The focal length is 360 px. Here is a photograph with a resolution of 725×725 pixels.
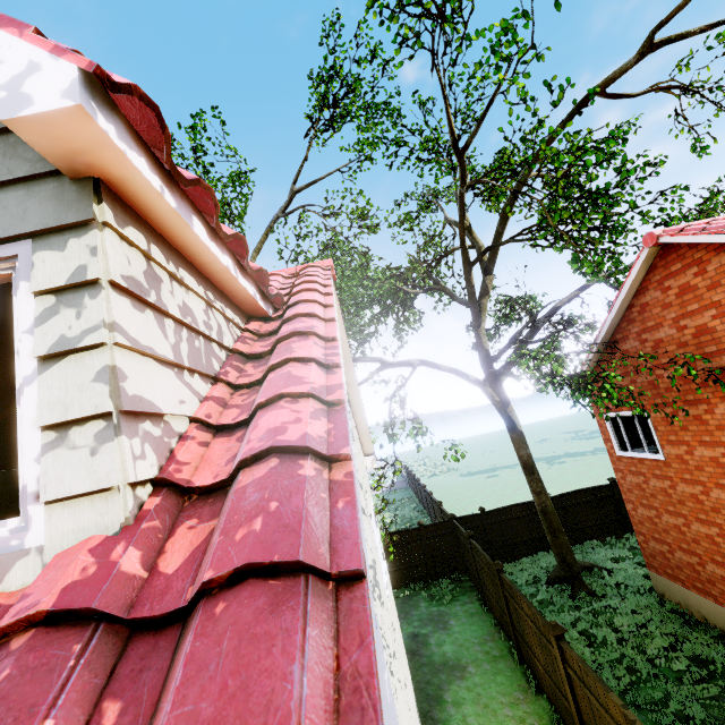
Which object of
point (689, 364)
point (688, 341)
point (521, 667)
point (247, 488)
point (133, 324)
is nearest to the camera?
point (247, 488)

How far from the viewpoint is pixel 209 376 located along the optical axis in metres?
2.08

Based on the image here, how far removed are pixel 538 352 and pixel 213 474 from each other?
1041 cm

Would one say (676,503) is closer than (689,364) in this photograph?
No

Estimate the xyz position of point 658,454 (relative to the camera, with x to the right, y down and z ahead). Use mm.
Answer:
(8331, 2597, 10195)

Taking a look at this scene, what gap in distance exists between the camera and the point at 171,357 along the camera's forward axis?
168 cm

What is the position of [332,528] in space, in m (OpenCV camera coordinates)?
(-0.09, 0.51, 1.10)

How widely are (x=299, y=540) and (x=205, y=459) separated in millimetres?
747

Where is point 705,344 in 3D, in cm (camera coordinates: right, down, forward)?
(768, -39, 812)

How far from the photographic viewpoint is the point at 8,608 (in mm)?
1075

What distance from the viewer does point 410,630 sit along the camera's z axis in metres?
12.7

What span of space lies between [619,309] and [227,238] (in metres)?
11.3

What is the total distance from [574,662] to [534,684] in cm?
358

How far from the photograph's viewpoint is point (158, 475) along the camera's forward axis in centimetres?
138

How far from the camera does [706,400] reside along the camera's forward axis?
839 cm

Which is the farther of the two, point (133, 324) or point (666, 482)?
point (666, 482)

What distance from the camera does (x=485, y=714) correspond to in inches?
336

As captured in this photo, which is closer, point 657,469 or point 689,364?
point 689,364

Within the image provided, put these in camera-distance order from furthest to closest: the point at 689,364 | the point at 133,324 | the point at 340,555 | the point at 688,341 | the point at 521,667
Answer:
the point at 521,667, the point at 688,341, the point at 689,364, the point at 133,324, the point at 340,555

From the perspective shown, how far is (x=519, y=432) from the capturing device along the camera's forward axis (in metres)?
13.6

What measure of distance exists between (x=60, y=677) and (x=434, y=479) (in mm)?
45944

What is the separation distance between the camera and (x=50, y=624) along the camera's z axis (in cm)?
93

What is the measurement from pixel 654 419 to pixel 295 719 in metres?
12.5
